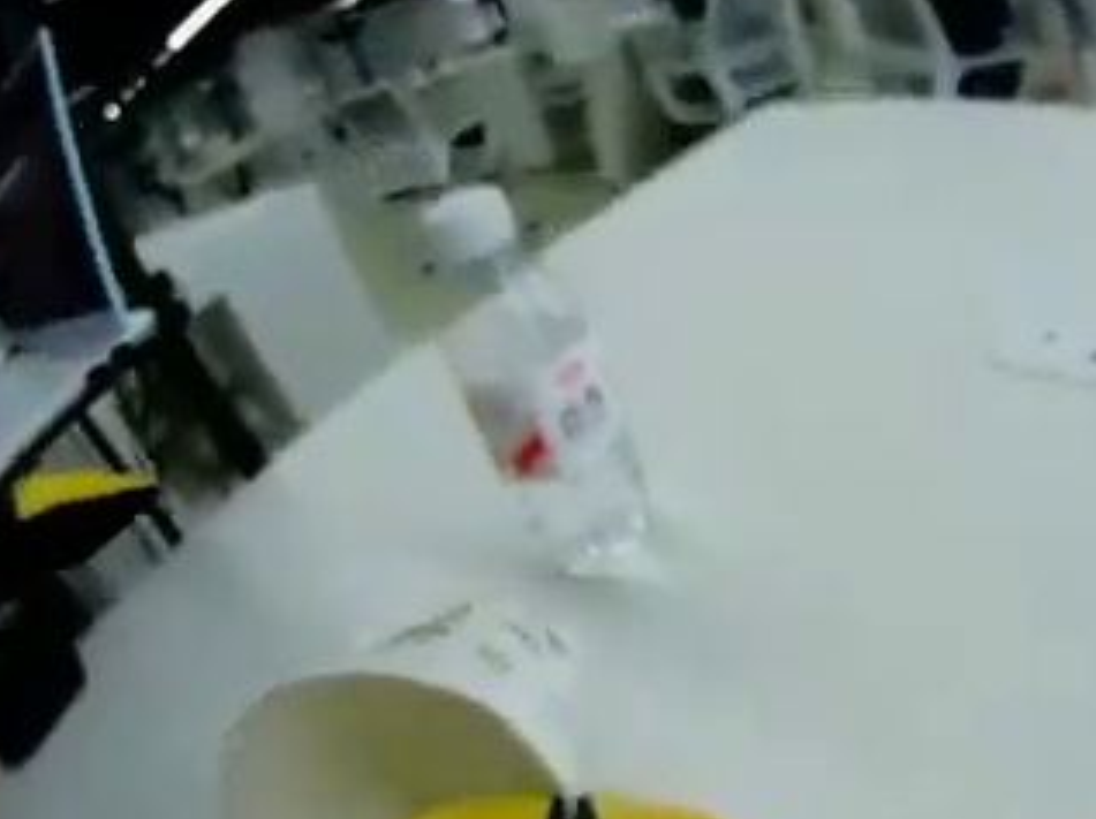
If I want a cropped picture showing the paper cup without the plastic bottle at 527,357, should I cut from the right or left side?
right

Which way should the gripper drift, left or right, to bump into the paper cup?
left

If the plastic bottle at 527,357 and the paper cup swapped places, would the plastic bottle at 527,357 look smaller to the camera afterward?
no

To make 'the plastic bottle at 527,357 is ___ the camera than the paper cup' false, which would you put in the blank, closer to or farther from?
closer to

